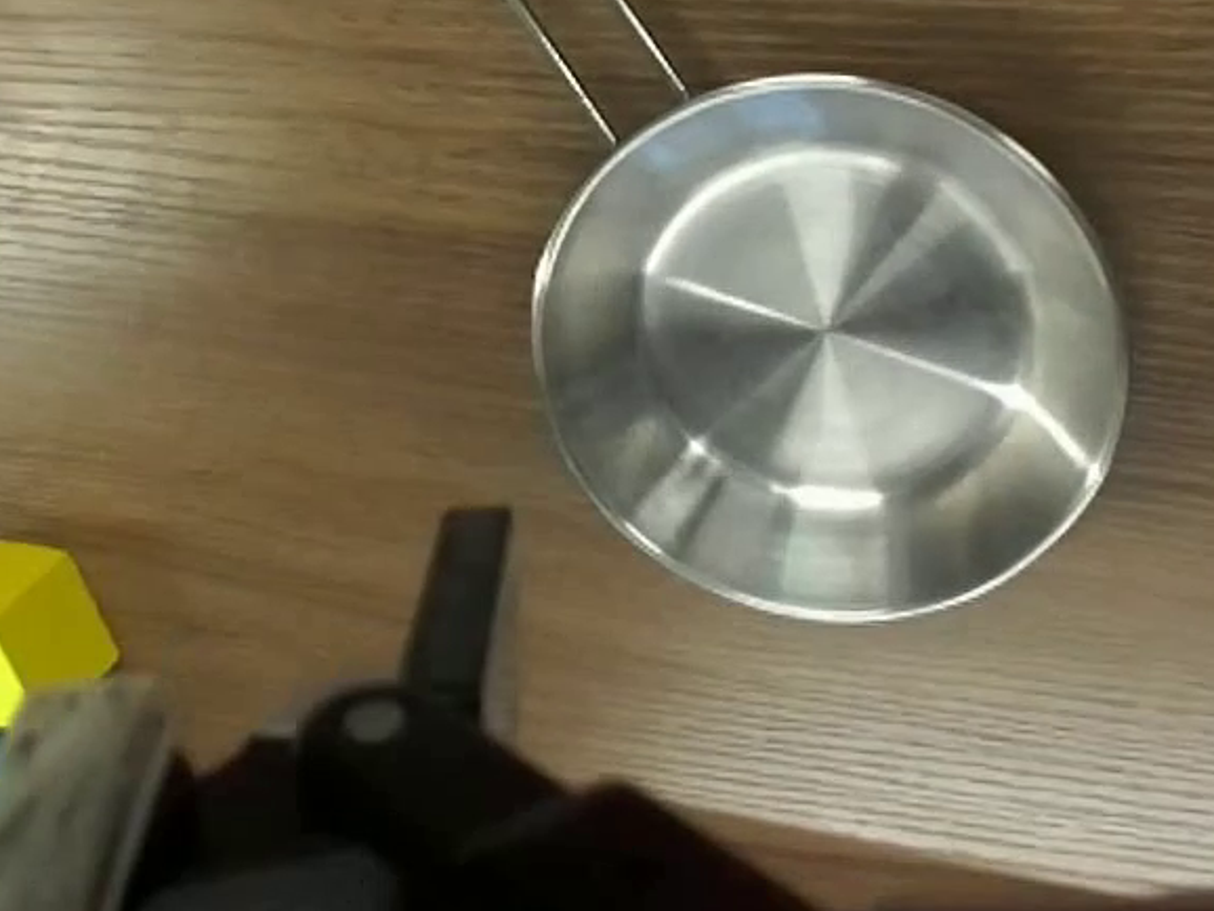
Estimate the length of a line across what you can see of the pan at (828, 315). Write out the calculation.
Actual size ≈ 12.0 cm
Opposite edges: (592, 499), (834, 76)
Size in pixels = √((834 - 592)² + (499 - 76)²) = 487 px
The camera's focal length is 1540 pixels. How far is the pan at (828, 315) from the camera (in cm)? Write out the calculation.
Distance = focal length × actual size / size in pixels = 1540 × 12.0 / 487 = 37.9 cm
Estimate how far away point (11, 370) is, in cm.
44.2
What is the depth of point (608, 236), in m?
0.360
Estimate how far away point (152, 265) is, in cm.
41.5
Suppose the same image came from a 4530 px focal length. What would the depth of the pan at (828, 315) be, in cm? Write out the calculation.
Distance = focal length × actual size / size in pixels = 4530 × 12.0 / 487 = 111.6 cm
